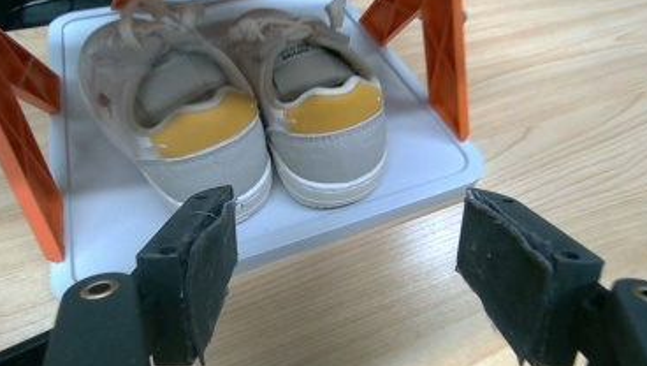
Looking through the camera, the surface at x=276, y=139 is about 18.3 centimeters away.
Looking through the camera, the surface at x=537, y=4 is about 38.0 centimeters away.
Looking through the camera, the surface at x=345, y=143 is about 17.2 centimeters away.
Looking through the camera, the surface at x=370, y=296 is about 19.0 centimeters away.
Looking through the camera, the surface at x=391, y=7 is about 26.3 centimeters away.
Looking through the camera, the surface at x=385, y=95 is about 26.6 centimeters away.
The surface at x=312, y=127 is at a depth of 16.7 centimeters.
